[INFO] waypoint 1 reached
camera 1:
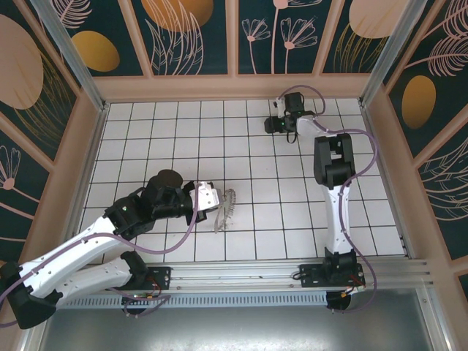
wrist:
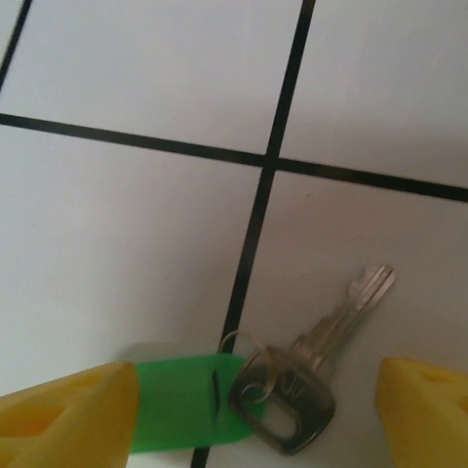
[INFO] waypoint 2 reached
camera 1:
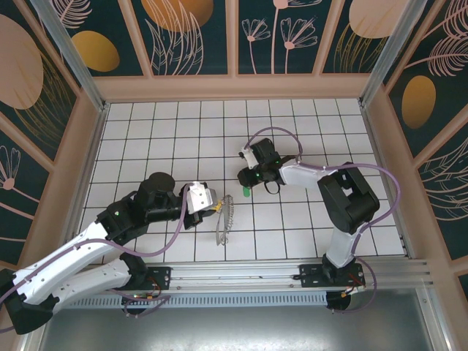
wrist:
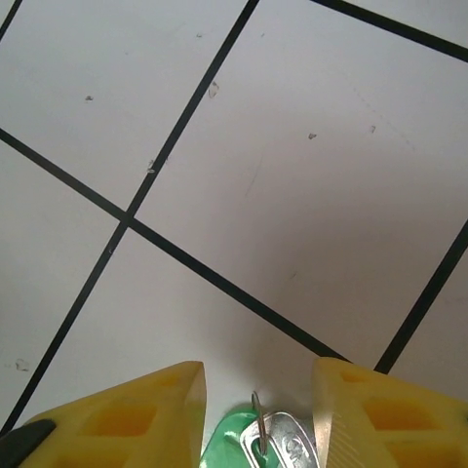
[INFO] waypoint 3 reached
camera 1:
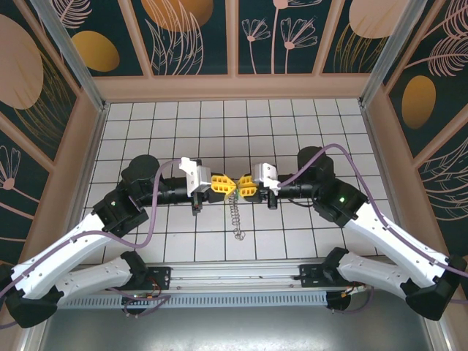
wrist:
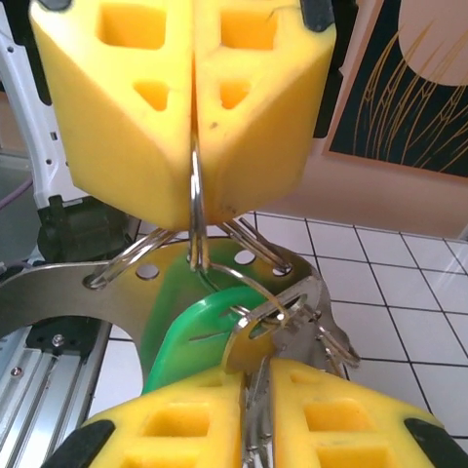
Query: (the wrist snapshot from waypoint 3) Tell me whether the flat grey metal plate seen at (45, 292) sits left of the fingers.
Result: yes
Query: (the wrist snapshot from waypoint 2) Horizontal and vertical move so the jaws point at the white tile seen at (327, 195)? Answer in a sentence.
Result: To line the gripper up with the white tile seen at (327, 195), it should move 23 mm right and 29 mm up.
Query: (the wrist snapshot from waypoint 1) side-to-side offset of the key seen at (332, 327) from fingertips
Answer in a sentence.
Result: The arm's lateral step to align the jaws with the key seen at (332, 327) is 19 mm right.
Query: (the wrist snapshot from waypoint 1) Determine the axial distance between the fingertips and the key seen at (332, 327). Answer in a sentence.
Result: The axial distance from the jaws to the key seen at (332, 327) is 9 mm.
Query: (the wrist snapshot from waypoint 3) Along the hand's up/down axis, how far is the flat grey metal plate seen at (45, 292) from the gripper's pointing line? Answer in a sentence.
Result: In the wrist view, the vertical jog that puts the tool tip in line with the flat grey metal plate seen at (45, 292) is 13 mm up.
